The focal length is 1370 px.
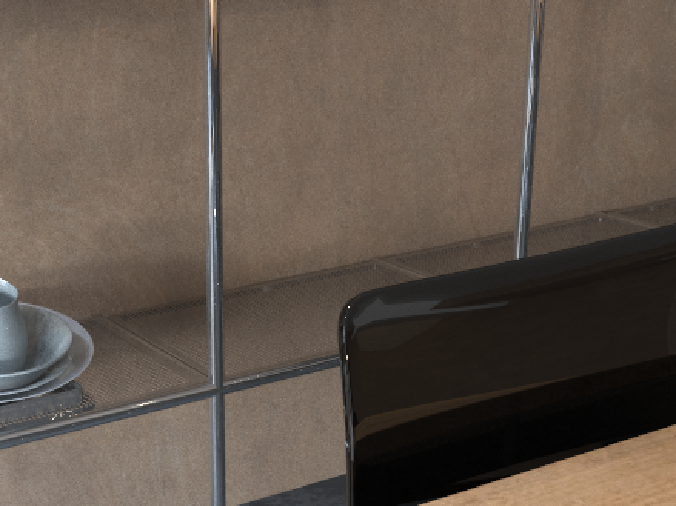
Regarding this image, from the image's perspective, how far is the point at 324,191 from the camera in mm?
2406

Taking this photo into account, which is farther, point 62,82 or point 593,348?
point 62,82

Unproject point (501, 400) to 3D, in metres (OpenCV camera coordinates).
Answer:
(0.13, 0.12, 1.08)

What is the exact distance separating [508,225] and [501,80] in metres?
0.28

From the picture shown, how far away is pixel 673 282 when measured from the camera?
1188 mm

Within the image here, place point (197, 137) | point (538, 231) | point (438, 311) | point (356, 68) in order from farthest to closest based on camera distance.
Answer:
point (538, 231)
point (356, 68)
point (197, 137)
point (438, 311)

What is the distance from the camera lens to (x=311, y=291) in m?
2.31

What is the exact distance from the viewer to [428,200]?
8.39 feet

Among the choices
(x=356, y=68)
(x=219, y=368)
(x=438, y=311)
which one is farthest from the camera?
(x=356, y=68)

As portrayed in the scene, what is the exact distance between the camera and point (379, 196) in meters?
2.48

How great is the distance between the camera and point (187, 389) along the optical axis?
6.14 feet

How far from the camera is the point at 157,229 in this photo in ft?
7.27

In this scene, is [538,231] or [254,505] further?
[538,231]

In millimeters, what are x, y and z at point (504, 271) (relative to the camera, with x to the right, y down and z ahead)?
(128, 15, 1096)

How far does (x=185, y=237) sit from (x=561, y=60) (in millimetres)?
852

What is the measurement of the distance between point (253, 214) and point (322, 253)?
173mm

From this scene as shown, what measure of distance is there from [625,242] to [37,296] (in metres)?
1.18

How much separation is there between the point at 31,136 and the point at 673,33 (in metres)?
1.39

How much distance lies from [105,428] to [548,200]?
101 centimetres

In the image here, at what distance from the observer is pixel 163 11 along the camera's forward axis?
213 centimetres

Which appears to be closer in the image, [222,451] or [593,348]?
[593,348]

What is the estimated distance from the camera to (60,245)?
2114 mm

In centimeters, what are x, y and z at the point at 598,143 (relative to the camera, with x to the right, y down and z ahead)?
(50, -21, 279)
